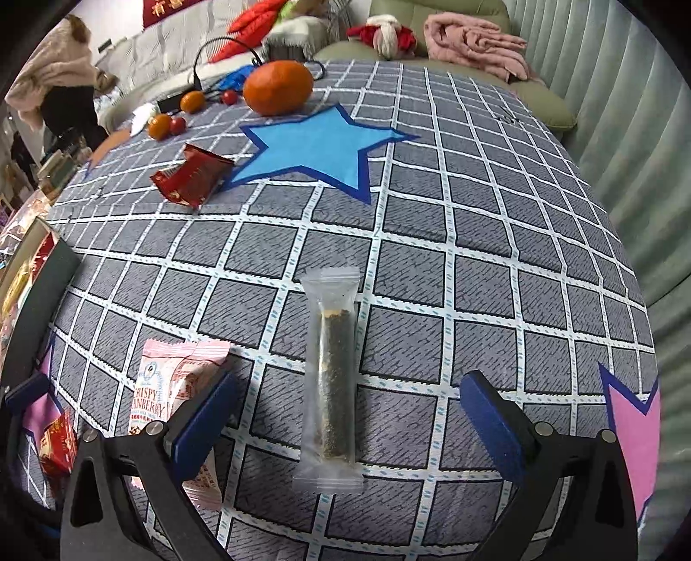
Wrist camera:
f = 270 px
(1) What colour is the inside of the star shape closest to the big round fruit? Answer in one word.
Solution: Blue
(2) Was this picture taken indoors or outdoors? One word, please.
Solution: Indoors
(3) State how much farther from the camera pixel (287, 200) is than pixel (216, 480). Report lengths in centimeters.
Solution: 8.2 cm farther.
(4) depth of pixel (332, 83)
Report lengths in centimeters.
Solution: That's 28.3 cm.
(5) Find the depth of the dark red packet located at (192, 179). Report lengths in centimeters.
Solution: Depth: 15.3 cm.
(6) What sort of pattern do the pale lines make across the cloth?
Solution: A grid of squares
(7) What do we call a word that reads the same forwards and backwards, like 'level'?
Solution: A word that reads the same in both directions is called a palindrome.
